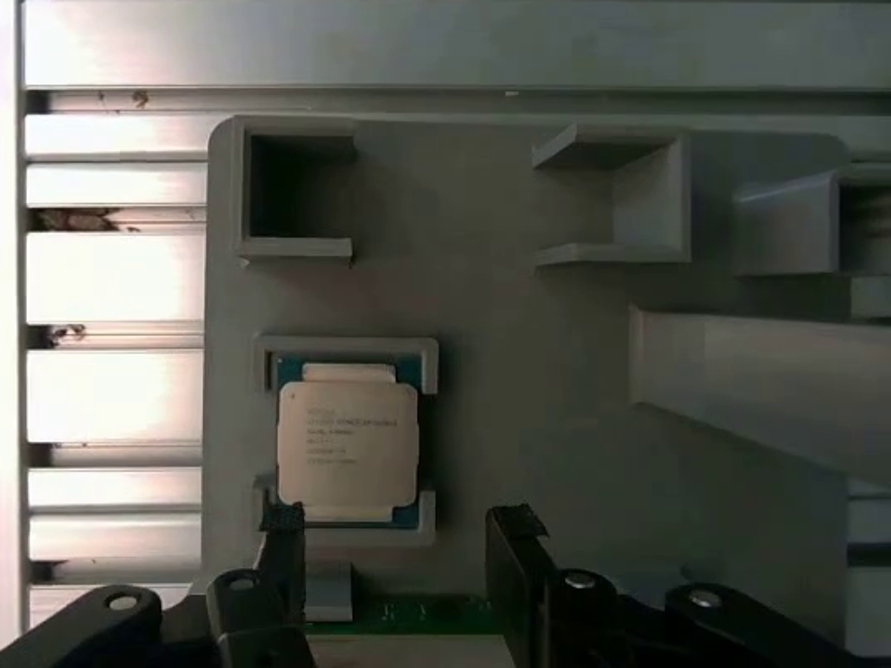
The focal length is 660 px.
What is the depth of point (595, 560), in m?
0.219
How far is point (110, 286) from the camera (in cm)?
22.1
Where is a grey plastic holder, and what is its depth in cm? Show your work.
Position in the image: (645, 165)
Opposite edges: (610, 129), (614, 262)
Span in pixels = sqrt((614 - 610)**2 + (262 - 129)**2) = 133 px
True span ~ 3.7 cm
Depth = focal length * true span / span in pixels = 660 * 3.7 / 133 = 18.4 cm
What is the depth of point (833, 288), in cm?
22.2
